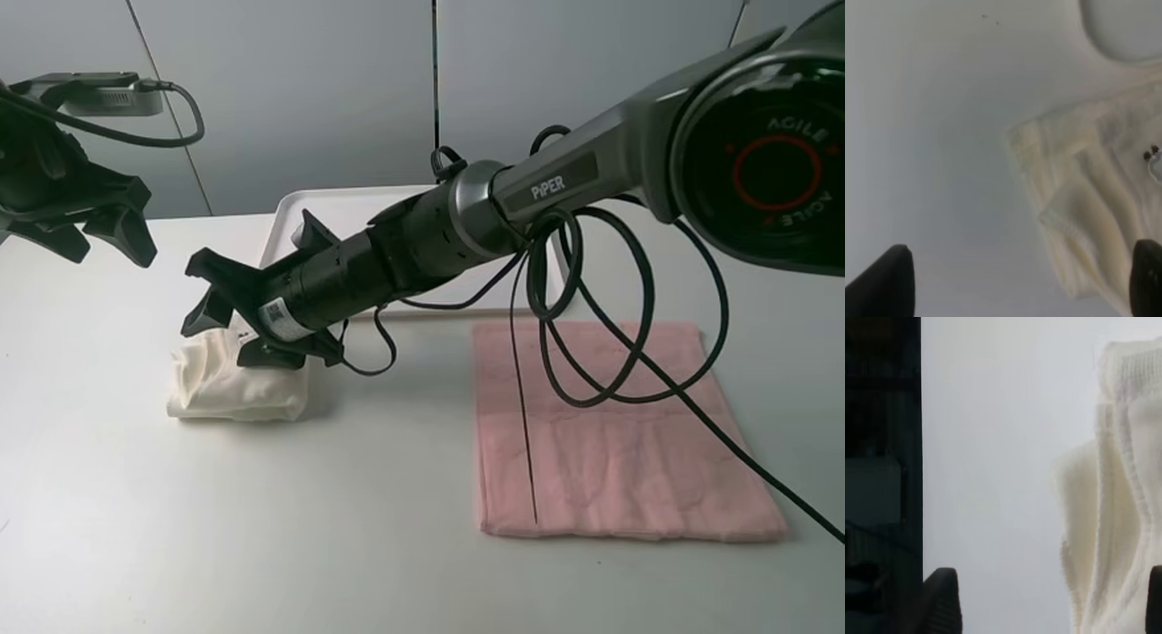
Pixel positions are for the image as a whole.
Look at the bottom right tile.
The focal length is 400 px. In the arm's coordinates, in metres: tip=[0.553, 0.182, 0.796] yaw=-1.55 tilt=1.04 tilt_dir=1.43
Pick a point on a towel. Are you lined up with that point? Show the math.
Towel: at (1159, 529)
Spot straight below the gripper: (1152, 546)
Gap right in the image ~ 0.002 m
Gap up in the image ~ 0.007 m
Image right, in the arm's axes = (cos(yaw), sin(yaw)) = (cos(-1.55), sin(-1.55)) = (0.021, -1.000)
Image up, in the arm's axes = (-sin(yaw), cos(yaw)) = (1.000, 0.021)
Move = gap right * image right + gap up * image up = 0.002 * (0.021, -1.000) + 0.007 * (1.000, 0.021) = (0.007, -0.002) m
New position = tip + move = (0.553, 0.182) + (0.007, -0.002) = (0.560, 0.180) m
Length of the move = sqrt(0.007**2 + (-0.002)**2) = 0.007 m
Lined up (within 0.02 m)? 0.007 < 0.02, so yes
